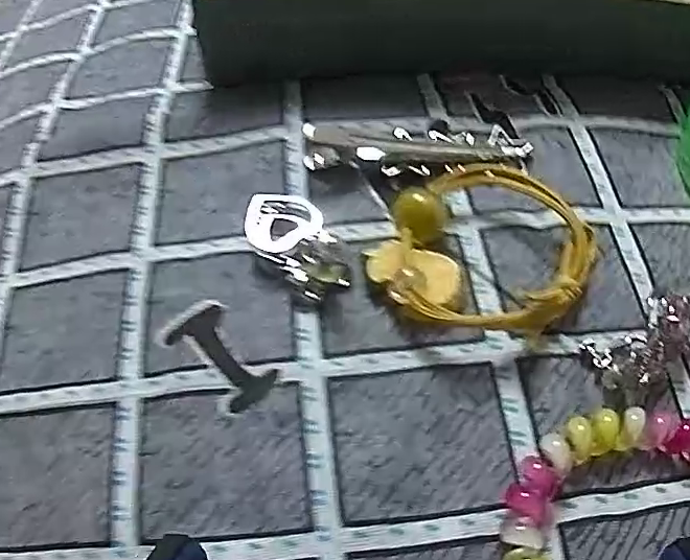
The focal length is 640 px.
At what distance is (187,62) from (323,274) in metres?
0.116

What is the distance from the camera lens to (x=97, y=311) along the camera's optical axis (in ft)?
0.520

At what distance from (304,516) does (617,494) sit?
0.066 metres

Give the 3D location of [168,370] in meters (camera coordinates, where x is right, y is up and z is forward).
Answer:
(-0.042, -0.020, 0.146)

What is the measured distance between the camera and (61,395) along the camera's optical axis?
144mm

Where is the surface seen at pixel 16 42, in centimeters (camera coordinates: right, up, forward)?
(-15.2, 11.2, 25.5)

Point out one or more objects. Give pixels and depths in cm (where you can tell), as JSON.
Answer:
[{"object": "empty green box tray", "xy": [528, 52], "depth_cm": 20.2}, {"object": "yellow cord bracelet", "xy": [486, 261]}, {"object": "small dark pin", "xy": [225, 366], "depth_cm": 14.6}]

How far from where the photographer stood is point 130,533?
0.123 metres

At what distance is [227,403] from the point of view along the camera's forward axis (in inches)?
5.53

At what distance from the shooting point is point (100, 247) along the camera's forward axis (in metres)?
0.172

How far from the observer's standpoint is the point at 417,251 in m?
0.157

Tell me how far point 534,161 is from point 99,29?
189 mm

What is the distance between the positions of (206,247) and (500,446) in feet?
0.298

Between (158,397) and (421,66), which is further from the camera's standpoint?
(421,66)

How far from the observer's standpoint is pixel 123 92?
0.216 m

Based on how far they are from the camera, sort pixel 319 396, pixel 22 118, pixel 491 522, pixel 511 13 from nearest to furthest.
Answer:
1. pixel 491 522
2. pixel 319 396
3. pixel 511 13
4. pixel 22 118

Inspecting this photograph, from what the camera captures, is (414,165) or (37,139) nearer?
(414,165)

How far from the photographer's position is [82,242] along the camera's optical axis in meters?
0.173
